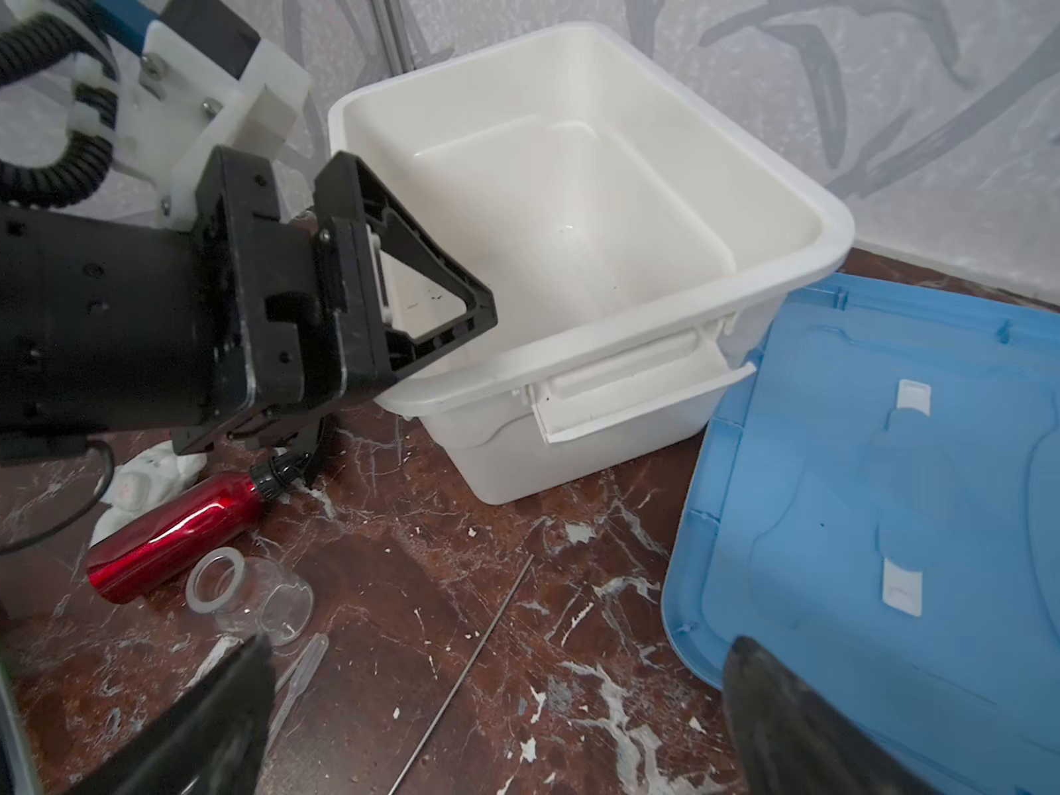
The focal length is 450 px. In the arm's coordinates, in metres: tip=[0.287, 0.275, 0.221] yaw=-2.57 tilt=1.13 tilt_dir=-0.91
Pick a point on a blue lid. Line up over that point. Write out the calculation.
Blue lid: pixel (922, 550)
Spot straight below the gripper: (553, 724)
Offset right in the picture ≈ 0.232 m
Offset up in the picture ≈ 0.078 m
Picture right, in the arm's axes = (cos(yaw), sin(yaw)) = (cos(-2.57), sin(-2.57)) = (-0.841, -0.541)
Picture up, in the arm's axes = (-sin(yaw), cos(yaw)) = (0.541, -0.841)
Move = offset right * picture right + offset up * picture up = 0.232 * (-0.841, -0.541) + 0.078 * (0.541, -0.841) = (-0.153, -0.191) m
New position = tip + move = (0.287, 0.275) + (-0.153, -0.191) = (0.134, 0.084) m
Distance to move = sqrt((-0.153)^2 + (-0.191)^2) = 0.245 m
Lined up before the move (within 0.02 m)? 0.245 >= 0.02, so no
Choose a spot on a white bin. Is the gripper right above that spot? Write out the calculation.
White bin: pixel (639, 233)
Spot straight below the gripper: (553, 724)
Offset right in the picture ≈ 0.105 m
Offset up in the picture ≈ 0.313 m
Picture right, in the arm's axes = (cos(yaw), sin(yaw)) = (cos(-2.57), sin(-2.57)) = (-0.841, -0.541)
Picture up, in the arm's axes = (-sin(yaw), cos(yaw)) = (0.541, -0.841)
Move = offset right * picture right + offset up * picture up = 0.105 * (-0.841, -0.541) + 0.313 * (0.541, -0.841) = (0.081, -0.320) m
New position = tip + move = (0.287, 0.275) + (0.081, -0.320) = (0.368, -0.045) m
Distance to move = sqrt(0.081^2 + (-0.320)^2) = 0.330 m
Lined up (within 0.02 m)? 0.330 >= 0.02, so no
